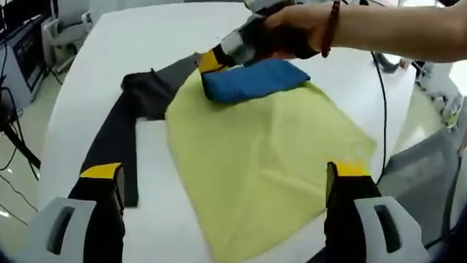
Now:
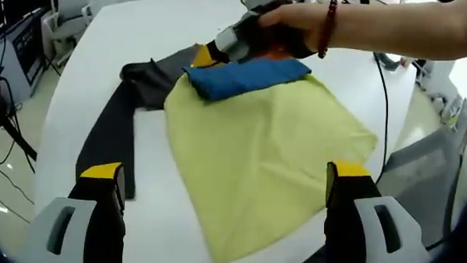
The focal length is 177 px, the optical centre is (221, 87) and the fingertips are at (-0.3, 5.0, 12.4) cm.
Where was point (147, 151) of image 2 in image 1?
[149, 160]
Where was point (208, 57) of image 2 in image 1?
[214, 61]
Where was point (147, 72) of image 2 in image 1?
[148, 82]
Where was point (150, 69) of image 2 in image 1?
[151, 79]
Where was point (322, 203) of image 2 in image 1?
[321, 206]
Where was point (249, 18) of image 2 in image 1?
[254, 21]
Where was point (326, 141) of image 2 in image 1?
[325, 146]
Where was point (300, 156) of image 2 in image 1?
[299, 161]
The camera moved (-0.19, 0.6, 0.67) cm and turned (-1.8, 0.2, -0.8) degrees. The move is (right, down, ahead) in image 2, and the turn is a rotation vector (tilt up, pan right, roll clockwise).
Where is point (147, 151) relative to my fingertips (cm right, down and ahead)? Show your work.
In image 1: (149, 160)
Lens distortion: too large to triangulate
Estimated depth ≈ 21.7 cm
Right of the camera ≈ -10.1 cm
Down from the camera ≈ 8.9 cm
Offset = (right, down, depth) − fingertips = (-10.1, 8.9, 21.7) − (-0.3, 5.0, 12.4) = (-9.8, 3.9, 9.3) cm
If I closed now, would that point be between the fingertips? no
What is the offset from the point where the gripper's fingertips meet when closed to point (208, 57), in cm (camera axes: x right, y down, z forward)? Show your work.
In image 1: (214, 61)
Lens distortion: small
Corrected for the turn = (214, 61) rotated by (1.8, -0.2, 0.8) degrees = (214, 55)
Disparity in x = 214 − 208 = 6 px, too small to triangulate
Estimated depth ≈ 26.6 cm
Right of the camera = (x − centre x) × depth ÷ focal length = (208 − 221) × 26.6 ÷ 177 = -2.0 cm
Down from the camera = (y − centre y) × depth ÷ focal length = (57 − 87) × 26.6 ÷ 177 = -4.5 cm
Offset = (right, down, depth) − fingertips = (-2.0, -4.5, 26.6) − (-0.3, 5.0, 12.4) = (-1.7, -9.5, 14.2) cm
If I closed now, would that point be between the fingertips? no
